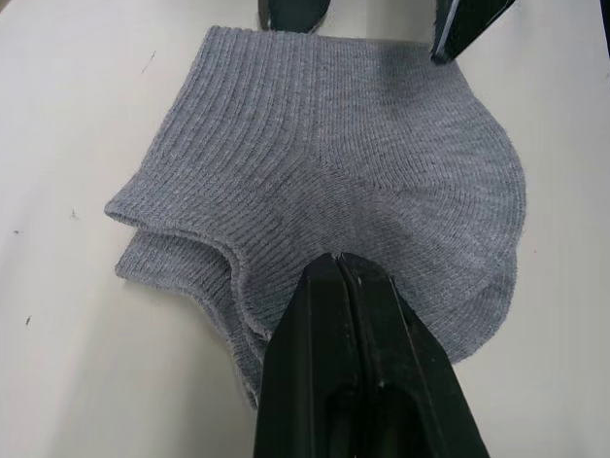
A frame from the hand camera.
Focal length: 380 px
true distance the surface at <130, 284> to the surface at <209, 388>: 3.5 cm
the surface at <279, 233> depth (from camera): 9.4 cm
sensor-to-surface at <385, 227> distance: 9.9 cm
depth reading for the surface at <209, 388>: 9.2 cm
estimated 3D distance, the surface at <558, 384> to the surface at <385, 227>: 5.6 cm
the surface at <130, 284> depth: 10.3 cm
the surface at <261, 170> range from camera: 10.2 cm
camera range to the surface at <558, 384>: 9.2 cm
